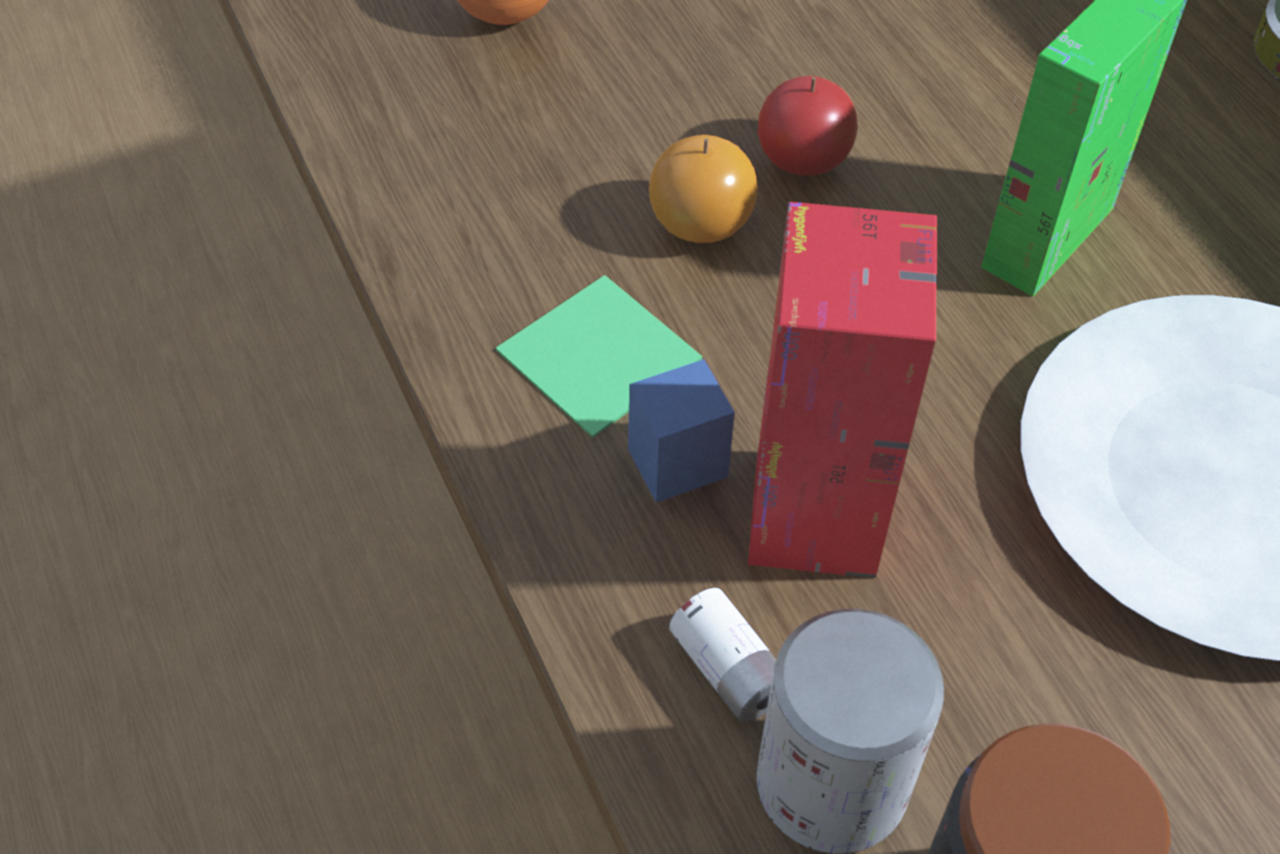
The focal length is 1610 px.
measured depth of the block at (680,430)	33.1 inches
estimated depth of the tile at (595,353)	37.2 inches
distance from the box at (1078,135) to point (756,196)	7.9 inches
the box at (1078,135) distance from lens	34.4 inches
estimated depth of the can at (847,729)	26.9 inches
point (146,509) range from camera	62.8 inches
nearer the camera, point (756,196) or point (162,659)	point (756,196)
point (706,60) distance to camera	43.4 inches
